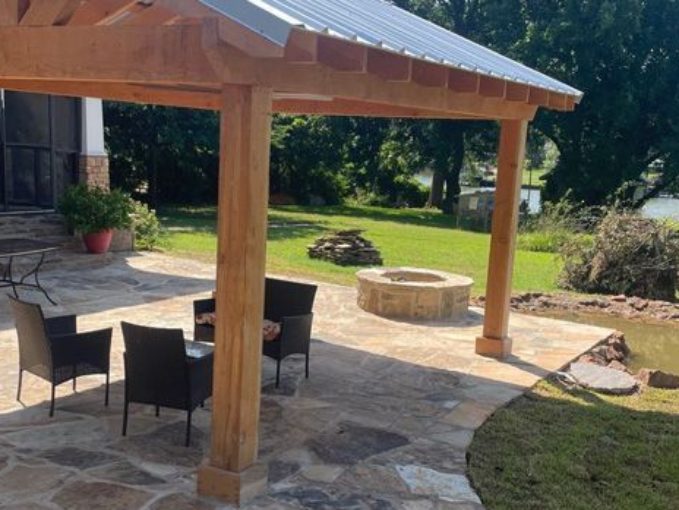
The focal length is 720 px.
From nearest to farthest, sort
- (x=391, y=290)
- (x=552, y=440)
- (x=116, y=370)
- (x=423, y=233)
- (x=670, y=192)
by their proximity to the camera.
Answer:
(x=552, y=440)
(x=116, y=370)
(x=391, y=290)
(x=423, y=233)
(x=670, y=192)

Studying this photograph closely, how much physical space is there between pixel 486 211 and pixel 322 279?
38.4 feet

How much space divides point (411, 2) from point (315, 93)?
22110 millimetres

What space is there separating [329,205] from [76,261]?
16151mm

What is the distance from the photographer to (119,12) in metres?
5.03

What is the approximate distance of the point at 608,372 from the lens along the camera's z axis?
22.5ft

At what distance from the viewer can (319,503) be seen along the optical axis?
4.02 meters

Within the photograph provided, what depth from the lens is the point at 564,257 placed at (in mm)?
12398

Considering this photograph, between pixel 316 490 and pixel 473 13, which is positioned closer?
pixel 316 490

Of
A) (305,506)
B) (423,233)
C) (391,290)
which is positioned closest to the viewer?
(305,506)

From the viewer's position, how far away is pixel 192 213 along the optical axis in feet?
69.6

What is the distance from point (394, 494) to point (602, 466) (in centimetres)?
153

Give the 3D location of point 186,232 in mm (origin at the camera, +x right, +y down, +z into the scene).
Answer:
(-3452, -515, 16136)

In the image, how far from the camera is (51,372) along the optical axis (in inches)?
191

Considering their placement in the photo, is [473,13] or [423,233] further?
[473,13]

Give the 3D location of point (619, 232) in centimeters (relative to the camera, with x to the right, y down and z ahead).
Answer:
(452, -37, 1161)

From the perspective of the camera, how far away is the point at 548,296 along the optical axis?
35.9 ft

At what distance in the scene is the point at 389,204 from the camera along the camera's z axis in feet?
93.6

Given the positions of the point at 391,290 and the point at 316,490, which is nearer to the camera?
the point at 316,490

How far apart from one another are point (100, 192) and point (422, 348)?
21.9 ft

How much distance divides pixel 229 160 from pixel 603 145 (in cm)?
2081

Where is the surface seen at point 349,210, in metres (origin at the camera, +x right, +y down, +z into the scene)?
(0.33, -1.57, 25.08)

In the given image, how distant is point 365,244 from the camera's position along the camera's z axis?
43.9 ft
